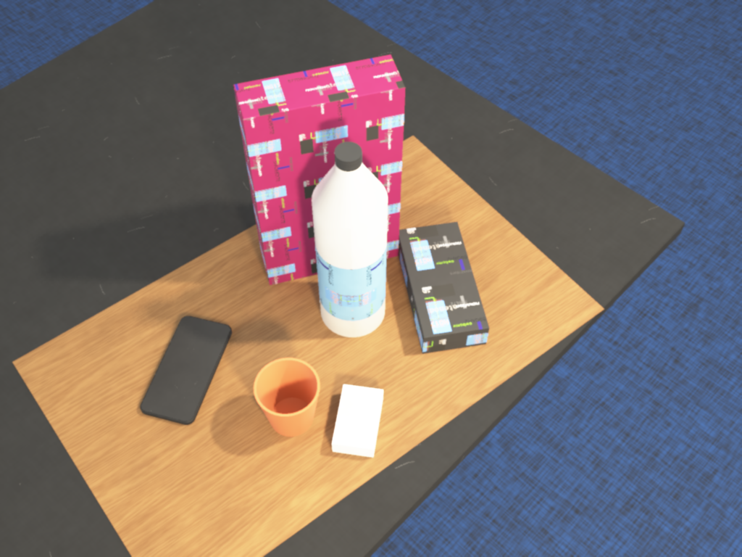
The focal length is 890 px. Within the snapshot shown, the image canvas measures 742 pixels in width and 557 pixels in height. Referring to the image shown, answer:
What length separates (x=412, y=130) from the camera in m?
1.422

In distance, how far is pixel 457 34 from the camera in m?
2.661

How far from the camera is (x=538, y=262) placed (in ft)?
4.161

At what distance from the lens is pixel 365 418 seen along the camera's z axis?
1.098m

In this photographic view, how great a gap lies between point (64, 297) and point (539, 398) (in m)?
1.098

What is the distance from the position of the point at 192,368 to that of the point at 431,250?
1.175 feet

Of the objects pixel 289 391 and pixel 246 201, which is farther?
pixel 246 201

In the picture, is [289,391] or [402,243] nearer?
[289,391]

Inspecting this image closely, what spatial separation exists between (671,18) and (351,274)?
6.673ft

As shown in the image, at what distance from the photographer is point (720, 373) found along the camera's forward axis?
1.991 m

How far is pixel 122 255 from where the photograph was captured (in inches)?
50.23

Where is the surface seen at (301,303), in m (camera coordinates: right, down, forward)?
(-0.096, 0.034, 1.227)

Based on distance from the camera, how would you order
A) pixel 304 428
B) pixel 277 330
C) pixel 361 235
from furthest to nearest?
pixel 277 330 > pixel 304 428 > pixel 361 235

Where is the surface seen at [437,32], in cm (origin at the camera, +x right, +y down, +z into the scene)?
(19.8, -73.4, 266.5)

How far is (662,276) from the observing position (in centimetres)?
214.5

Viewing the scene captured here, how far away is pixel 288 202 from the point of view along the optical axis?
1.116 metres

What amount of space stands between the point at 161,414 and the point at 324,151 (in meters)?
0.387
